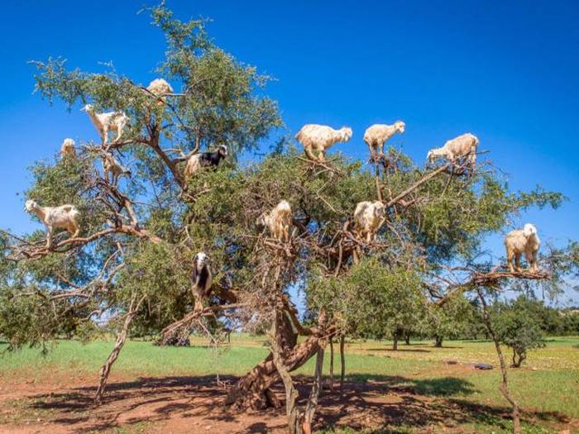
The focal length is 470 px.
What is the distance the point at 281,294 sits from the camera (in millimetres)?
9117

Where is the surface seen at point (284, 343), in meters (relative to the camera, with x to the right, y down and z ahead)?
(-0.14, 3.32, 12.45)

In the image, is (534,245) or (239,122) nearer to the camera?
(534,245)

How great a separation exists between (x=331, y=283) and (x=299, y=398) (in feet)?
26.6

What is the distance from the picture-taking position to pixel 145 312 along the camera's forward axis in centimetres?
1358

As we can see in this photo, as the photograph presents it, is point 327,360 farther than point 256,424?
Yes

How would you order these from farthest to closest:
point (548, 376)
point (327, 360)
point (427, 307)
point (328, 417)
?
1. point (327, 360)
2. point (548, 376)
3. point (328, 417)
4. point (427, 307)

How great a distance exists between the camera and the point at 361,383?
19.4 meters

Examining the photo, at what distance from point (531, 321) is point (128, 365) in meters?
21.7

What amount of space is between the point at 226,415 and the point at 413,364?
779 inches

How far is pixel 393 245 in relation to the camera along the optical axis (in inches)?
376

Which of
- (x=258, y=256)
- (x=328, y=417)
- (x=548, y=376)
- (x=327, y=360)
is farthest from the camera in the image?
(x=327, y=360)

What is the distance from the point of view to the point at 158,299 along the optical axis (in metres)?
10.9

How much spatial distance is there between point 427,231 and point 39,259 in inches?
374

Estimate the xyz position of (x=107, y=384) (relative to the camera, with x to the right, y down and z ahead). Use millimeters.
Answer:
(-7460, 6868, 19391)

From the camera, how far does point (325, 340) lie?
8.97 metres

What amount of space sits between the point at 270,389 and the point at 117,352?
406 centimetres

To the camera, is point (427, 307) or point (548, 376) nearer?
point (427, 307)

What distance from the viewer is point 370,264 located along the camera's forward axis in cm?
798

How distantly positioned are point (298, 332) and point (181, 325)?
3888mm

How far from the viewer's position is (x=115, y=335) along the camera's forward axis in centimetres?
1137

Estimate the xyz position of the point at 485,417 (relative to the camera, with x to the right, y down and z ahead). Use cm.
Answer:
(510, 520, 1230)

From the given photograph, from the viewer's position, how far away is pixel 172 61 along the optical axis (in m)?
12.9
